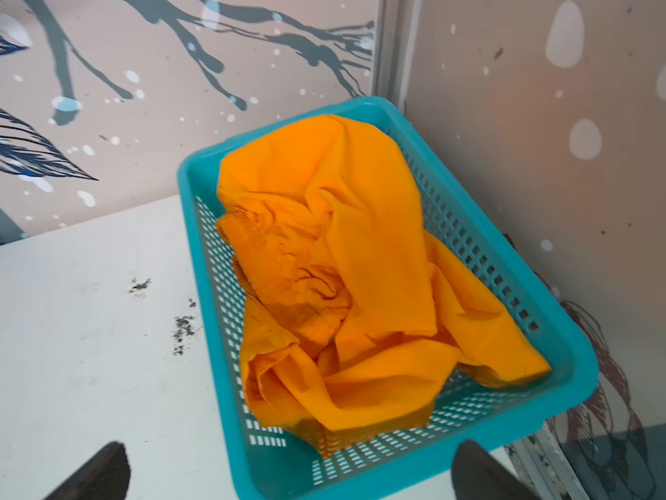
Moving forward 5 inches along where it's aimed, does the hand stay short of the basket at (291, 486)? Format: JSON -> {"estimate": false}
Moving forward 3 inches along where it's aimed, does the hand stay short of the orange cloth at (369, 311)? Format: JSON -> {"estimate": true}
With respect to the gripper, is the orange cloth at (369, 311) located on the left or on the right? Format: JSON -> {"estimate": "right"}
